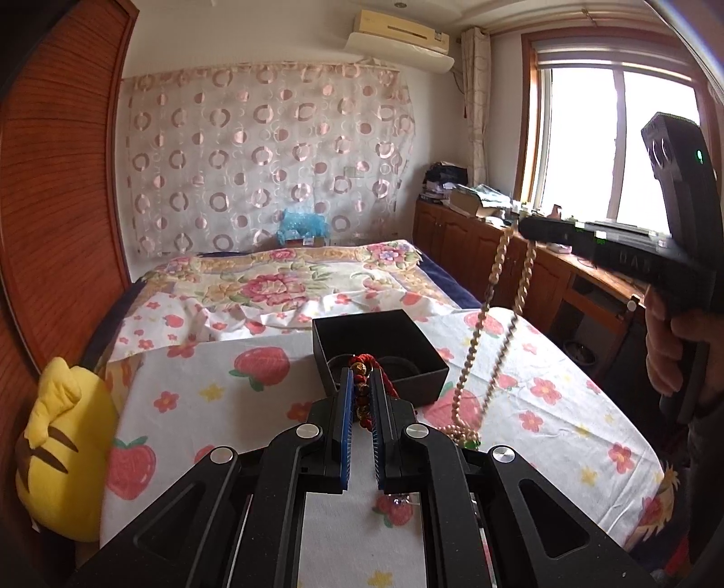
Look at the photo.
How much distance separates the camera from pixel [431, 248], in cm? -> 219.7 centimetres
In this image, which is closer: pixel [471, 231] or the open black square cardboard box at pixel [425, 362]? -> the open black square cardboard box at pixel [425, 362]
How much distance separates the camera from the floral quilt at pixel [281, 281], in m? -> 1.196 metres
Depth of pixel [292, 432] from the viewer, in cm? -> 7.7 centimetres
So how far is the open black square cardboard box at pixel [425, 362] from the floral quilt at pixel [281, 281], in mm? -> 986 millimetres
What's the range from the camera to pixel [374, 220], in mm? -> 2221 millimetres
